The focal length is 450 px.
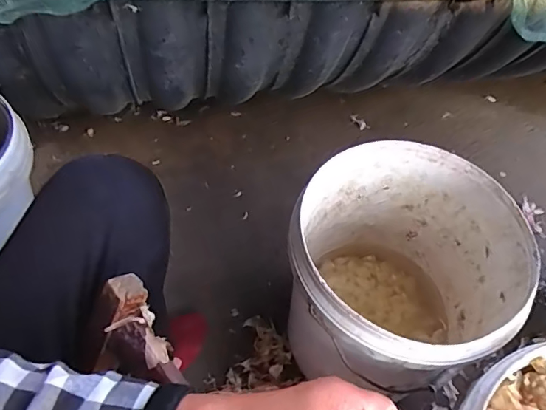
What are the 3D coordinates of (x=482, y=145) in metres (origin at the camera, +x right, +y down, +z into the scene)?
(0.543, -0.155, 1.153)

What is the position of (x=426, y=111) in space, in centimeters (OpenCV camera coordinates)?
(41.9, -25.2, 121.0)

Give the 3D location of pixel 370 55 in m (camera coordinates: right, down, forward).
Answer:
(0.187, -0.288, 0.856)

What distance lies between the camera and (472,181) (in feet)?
2.105

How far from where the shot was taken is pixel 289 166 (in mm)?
1042

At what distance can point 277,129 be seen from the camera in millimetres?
1143

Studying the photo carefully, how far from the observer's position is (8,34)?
2.116 feet

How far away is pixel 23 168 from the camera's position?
63.4 centimetres

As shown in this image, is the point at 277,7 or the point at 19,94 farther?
the point at 19,94

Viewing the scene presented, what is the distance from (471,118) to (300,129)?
47.5 centimetres

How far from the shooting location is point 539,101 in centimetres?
123.3

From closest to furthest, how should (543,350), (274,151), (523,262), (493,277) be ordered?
(543,350) < (523,262) < (493,277) < (274,151)

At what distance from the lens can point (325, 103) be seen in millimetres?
1190

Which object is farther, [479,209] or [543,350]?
[479,209]

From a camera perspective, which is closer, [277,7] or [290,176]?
[277,7]

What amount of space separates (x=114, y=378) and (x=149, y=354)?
0.162ft

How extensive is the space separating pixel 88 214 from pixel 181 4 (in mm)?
399

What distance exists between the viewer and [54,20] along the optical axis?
2.049 ft

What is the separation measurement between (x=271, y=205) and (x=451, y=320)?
1.437 ft

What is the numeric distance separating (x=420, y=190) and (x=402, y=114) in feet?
1.830

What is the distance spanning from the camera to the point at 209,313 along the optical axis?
852 mm

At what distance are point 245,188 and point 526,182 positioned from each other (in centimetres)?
68.6

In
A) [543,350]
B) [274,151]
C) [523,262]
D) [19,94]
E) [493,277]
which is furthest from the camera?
[274,151]
